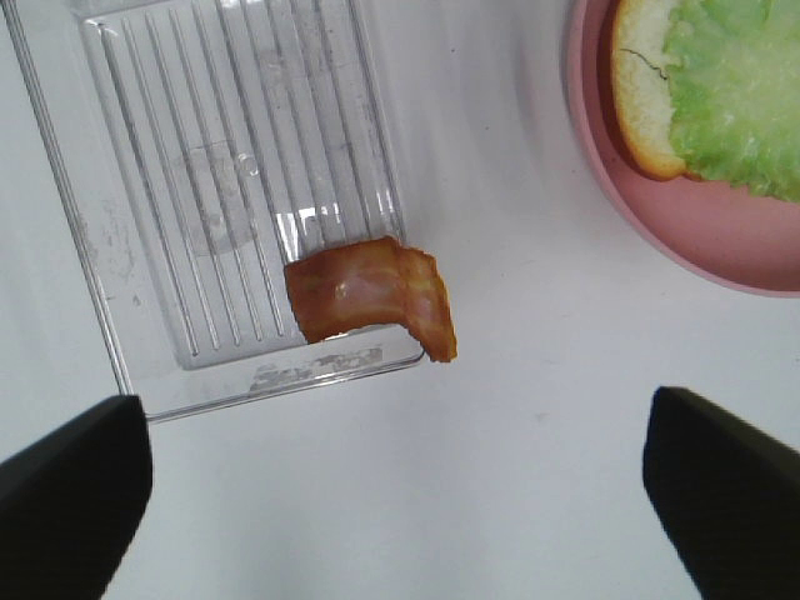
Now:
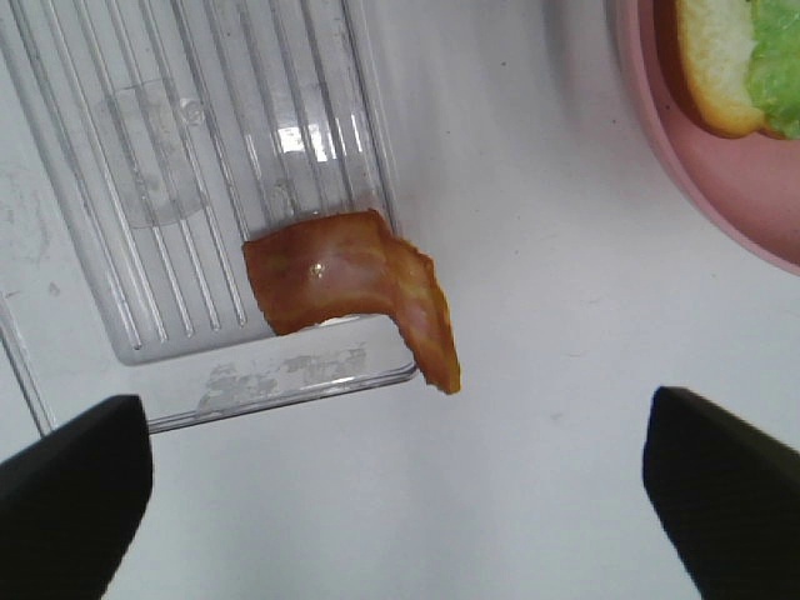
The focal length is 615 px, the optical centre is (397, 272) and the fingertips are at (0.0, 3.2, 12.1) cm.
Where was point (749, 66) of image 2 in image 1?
[670, 127]
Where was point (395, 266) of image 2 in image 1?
[406, 272]
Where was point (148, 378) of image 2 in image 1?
[202, 379]
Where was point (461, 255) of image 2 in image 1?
[458, 276]
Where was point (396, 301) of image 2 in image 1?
[406, 303]
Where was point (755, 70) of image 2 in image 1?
[675, 129]
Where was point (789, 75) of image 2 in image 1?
[700, 133]
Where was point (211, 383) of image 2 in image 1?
[258, 376]
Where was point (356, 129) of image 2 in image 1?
[375, 177]
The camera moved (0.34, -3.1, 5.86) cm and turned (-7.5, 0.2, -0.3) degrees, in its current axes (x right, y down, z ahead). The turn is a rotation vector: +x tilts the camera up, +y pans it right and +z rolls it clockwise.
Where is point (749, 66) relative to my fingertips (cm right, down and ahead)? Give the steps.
In image 1: (670, 127)
Lens distortion: small
Without the rotation = (670, 127) rotated by (7.5, -0.2, 0.3) degrees = (679, 41)
Shift in x = 679 − 749 = -70 px
Pixels from centre = 679 − 397 = 282 px
Depth = (focal length × move right − pixels from centre × move ahead) ÷ shift = (615 × 0.34 − 282 × 5.86) ÷ (-70) = (209.1 − 1652.52) ÷ (-70) = -1443.42 ÷ (-70) = 20.6 cm
Right of the camera ≈ 11.6 cm
Down from the camera ≈ -6.8 cm
Offset = (right, down, depth) − fingertips = (11.6, -6.8, 20.6) − (0.0, 3.2, 12.1) = (11.6, -10.0, 8.5) cm
Between the fingers? no
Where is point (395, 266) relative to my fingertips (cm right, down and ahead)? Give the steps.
In image 1: (406, 272)
Lens distortion: small
Without the rotation = (406, 272) rotated by (7.5, -0.2, 0.3) degrees = (404, 191)
Shift in y = 191 − 266 = -75 px
Pixels from centre = 191 − 272 = -81 px
Depth = (focal length × move down − pixels from centre × move ahead) ÷ shift = (615 × (-3.1) − (-81) × 5.86) ÷ (-75) = (-1906.5 − (-474.66)) ÷ (-75) = -1431.84 ÷ (-75) = 19.1 cm
Right of the camera = (x − centre x) × depth ÷ focal length = (395 − 397) × 19.1 ÷ 615 = -0.1 cm
Down from the camera = (y − centre y) × depth ÷ focal length = (266 − 272) × 19.1 ÷ 615 = -0.2 cm
Offset = (right, down, depth) − fingertips = (-0.1, -0.2, 19.1) − (0.0, 3.2, 12.1) = (-0.1, -3.4, 7.0) cm
Between the fingers? no
